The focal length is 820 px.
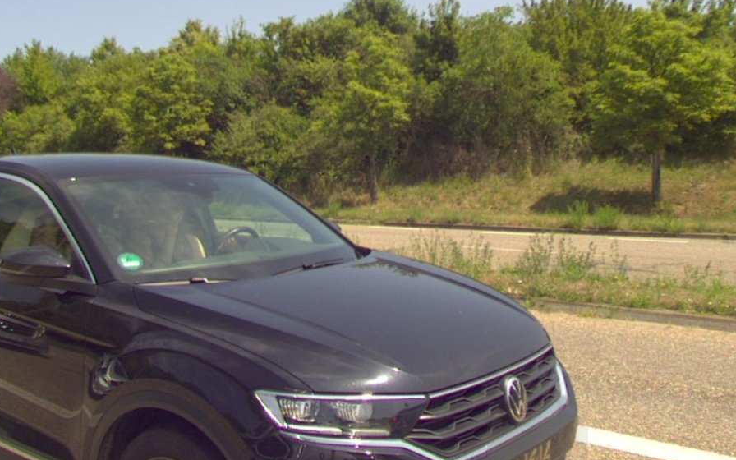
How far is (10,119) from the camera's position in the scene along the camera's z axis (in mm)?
45557

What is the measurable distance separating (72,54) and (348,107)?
32.2 meters

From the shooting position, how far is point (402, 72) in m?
29.6

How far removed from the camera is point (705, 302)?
26.3 ft

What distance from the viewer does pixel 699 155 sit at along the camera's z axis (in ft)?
101

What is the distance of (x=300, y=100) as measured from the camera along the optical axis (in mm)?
35982

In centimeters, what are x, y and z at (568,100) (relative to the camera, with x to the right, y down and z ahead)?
(727, -463, 3053)

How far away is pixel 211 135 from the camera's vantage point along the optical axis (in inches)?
1410

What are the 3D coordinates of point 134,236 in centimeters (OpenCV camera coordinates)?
(-124, 3, 427)

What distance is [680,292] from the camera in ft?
28.6

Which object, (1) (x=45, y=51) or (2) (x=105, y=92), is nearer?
(2) (x=105, y=92)

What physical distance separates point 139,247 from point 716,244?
48.3 ft

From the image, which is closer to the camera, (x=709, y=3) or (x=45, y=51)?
(x=709, y=3)

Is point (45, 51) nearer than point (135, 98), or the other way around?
point (135, 98)

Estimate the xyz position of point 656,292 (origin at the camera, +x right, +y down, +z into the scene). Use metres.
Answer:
(2.93, 0.60, 8.81)

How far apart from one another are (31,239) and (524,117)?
29.7 m

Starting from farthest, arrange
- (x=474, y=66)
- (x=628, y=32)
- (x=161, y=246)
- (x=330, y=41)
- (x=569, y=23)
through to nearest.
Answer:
(x=330, y=41) → (x=569, y=23) → (x=474, y=66) → (x=628, y=32) → (x=161, y=246)

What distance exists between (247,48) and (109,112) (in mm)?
8143

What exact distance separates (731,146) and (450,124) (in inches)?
405

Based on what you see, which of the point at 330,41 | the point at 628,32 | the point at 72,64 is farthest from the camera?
the point at 72,64

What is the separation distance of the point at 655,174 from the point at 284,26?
16573mm

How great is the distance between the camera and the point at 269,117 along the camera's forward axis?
3375 cm

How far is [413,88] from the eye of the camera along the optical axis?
102 ft
